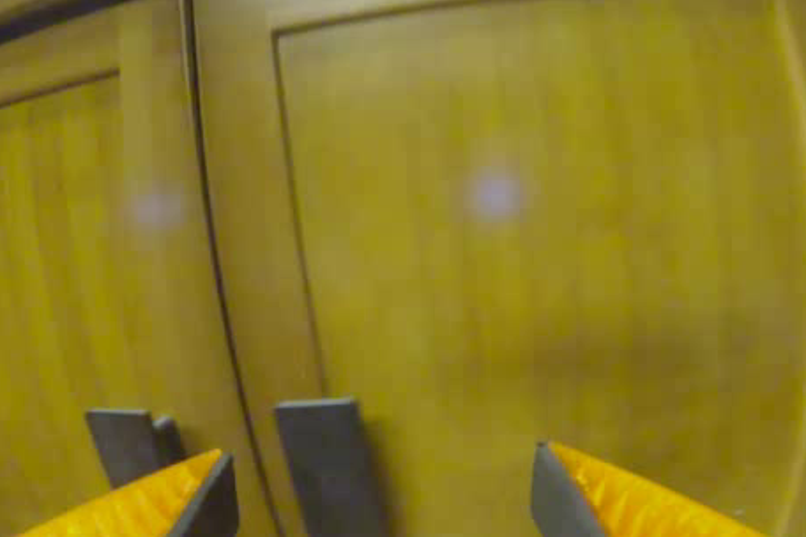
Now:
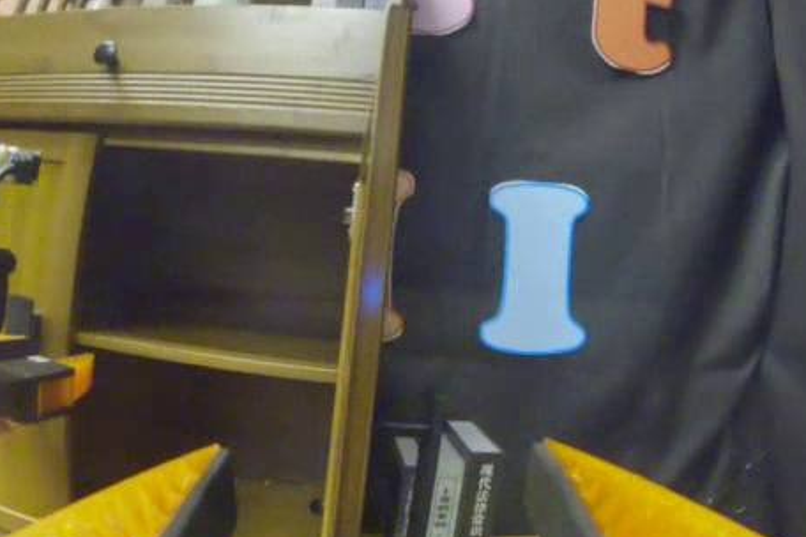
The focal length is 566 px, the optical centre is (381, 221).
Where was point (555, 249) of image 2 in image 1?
hidden
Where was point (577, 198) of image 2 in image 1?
hidden
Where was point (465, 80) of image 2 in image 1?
out of view
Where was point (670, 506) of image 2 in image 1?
on the gripper
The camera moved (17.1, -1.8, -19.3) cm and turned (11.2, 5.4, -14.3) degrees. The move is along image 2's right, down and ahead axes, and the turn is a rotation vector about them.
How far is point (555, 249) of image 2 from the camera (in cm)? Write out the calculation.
Same point in image 1: hidden, so can't triangulate
Depth ~ 84.0 cm
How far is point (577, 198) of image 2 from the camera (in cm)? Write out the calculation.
Same point in image 1: hidden, so can't triangulate
Depth ~ 85.5 cm
